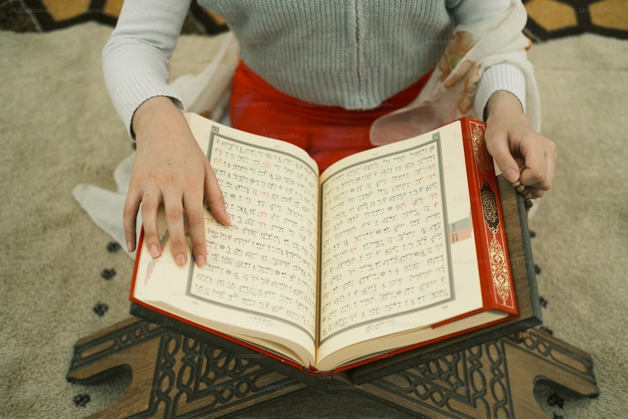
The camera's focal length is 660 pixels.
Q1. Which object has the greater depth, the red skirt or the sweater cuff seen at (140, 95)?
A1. The red skirt is the more distant one.

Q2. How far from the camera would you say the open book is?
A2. Maybe 68.5 centimeters.

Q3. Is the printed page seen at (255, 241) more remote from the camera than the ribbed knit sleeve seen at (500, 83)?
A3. No.

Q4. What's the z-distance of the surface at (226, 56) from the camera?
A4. Maybe 97.8 centimeters.

